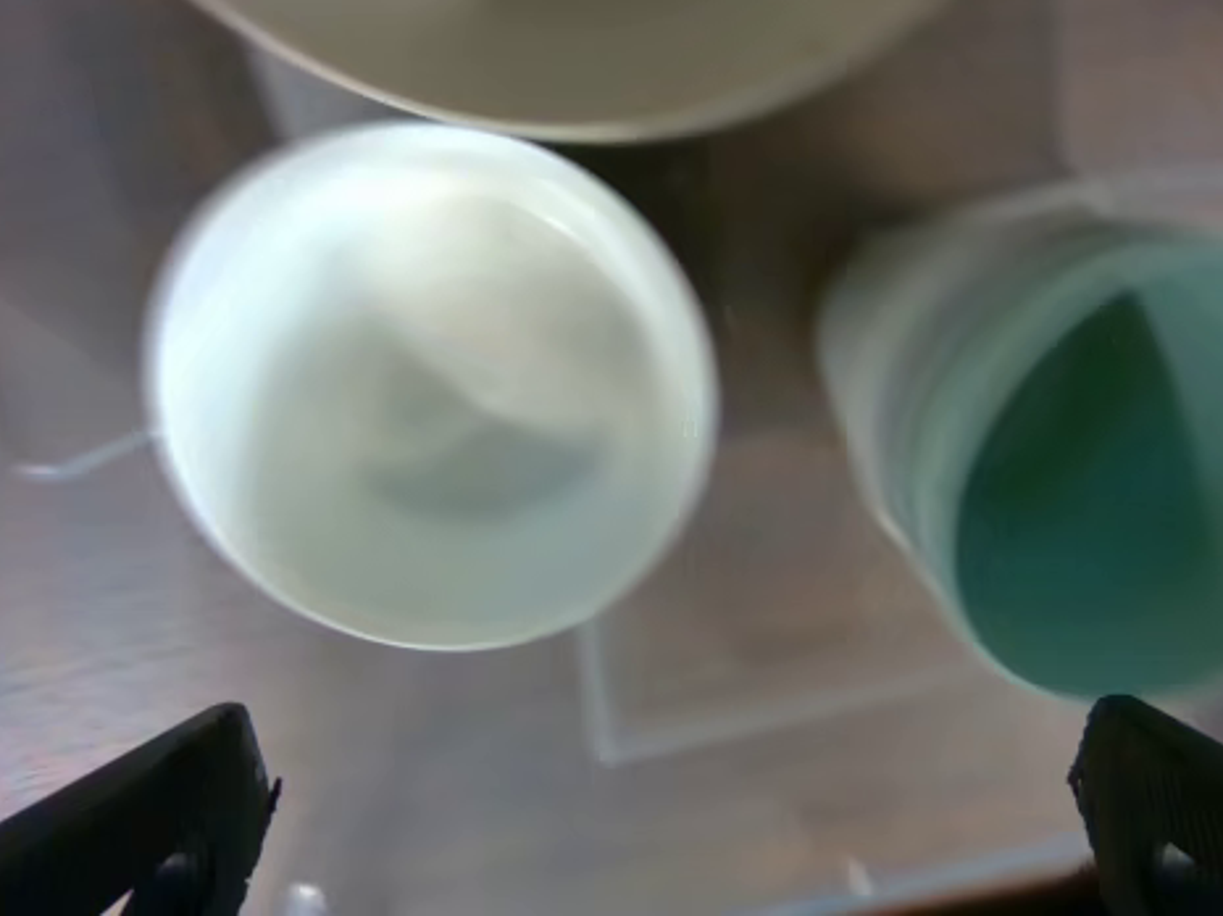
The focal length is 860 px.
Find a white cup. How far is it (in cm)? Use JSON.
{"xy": [435, 393], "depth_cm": 21.9}
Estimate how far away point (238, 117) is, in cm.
22.2
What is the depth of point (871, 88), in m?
0.232
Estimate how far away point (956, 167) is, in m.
0.240
